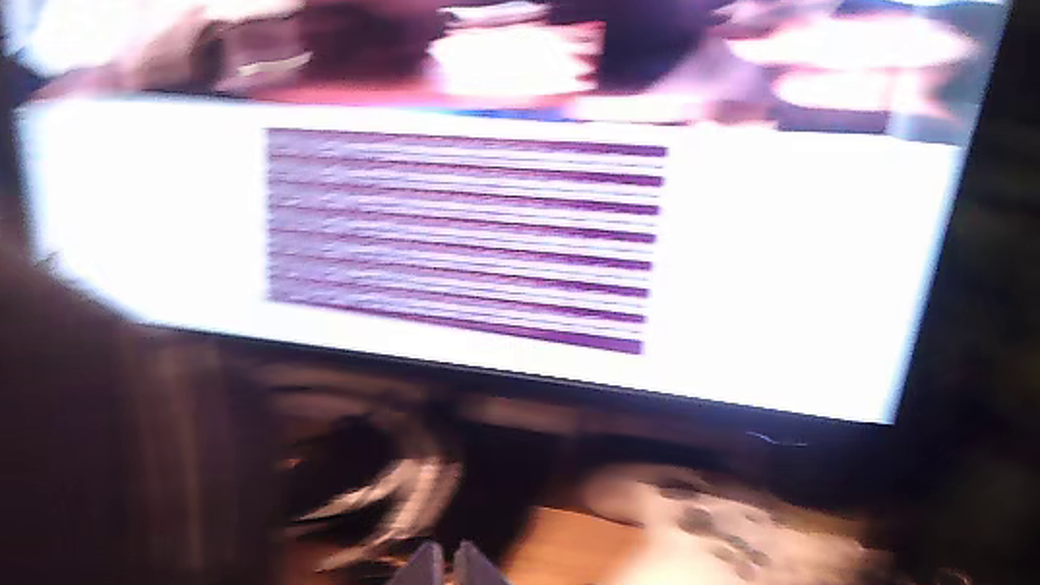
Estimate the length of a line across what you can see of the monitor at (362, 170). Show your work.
Actual size ≈ 57.1 cm
Opposite edges: (22, 170), (961, 170)
Apparent size = 961 - 22 = 939 px
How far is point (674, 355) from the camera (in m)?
0.488
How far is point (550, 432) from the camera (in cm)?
67.5
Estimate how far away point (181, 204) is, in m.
0.576
